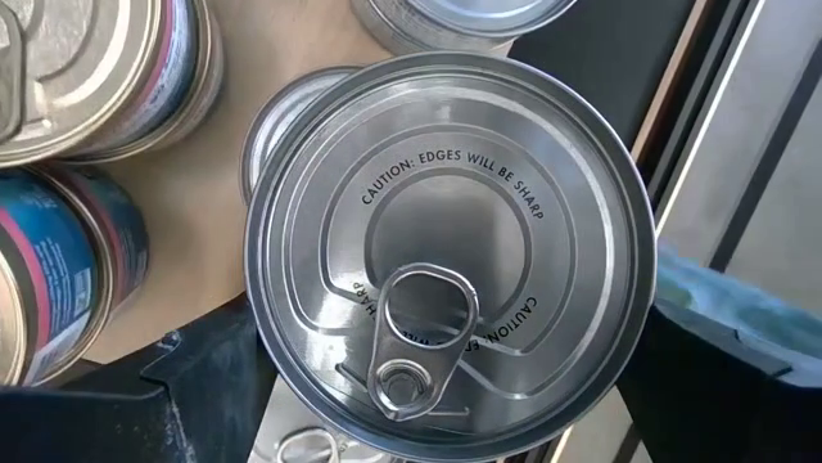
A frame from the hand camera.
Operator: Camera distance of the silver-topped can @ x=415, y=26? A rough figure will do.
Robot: 15 cm.
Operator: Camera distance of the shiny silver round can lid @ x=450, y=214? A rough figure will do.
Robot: 9 cm.
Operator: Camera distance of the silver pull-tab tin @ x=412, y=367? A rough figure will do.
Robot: 8 cm.
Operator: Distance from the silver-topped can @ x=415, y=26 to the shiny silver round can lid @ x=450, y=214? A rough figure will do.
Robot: It's about 9 cm.
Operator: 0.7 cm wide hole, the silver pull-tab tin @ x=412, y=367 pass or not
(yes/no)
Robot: No
